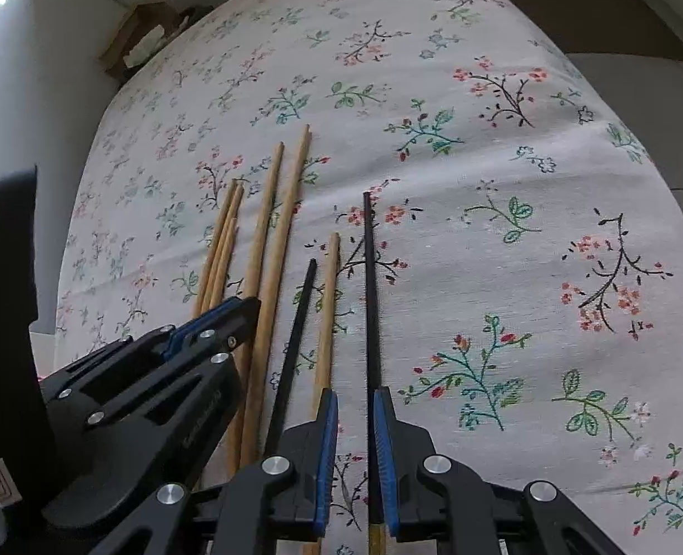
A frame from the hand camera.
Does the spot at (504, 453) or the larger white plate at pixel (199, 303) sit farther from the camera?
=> No larger white plate in view, so I can't say.
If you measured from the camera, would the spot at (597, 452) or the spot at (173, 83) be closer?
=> the spot at (597, 452)
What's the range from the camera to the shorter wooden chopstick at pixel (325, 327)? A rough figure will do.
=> 0.16 m
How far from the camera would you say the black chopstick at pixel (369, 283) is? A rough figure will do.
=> 0.16 m
